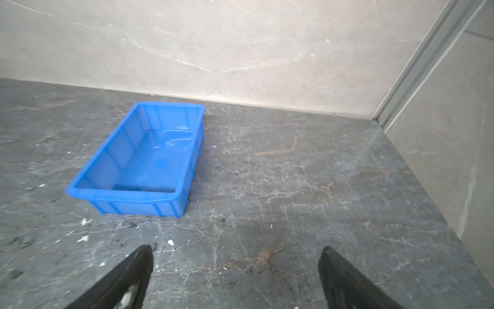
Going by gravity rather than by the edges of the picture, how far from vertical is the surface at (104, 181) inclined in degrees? about 3 degrees
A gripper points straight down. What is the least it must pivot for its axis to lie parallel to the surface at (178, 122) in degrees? about 3 degrees
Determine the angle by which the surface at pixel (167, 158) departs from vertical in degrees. about 88 degrees
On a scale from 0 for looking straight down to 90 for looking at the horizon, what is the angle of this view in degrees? about 45 degrees
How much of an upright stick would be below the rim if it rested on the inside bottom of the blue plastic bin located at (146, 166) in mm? about 58mm
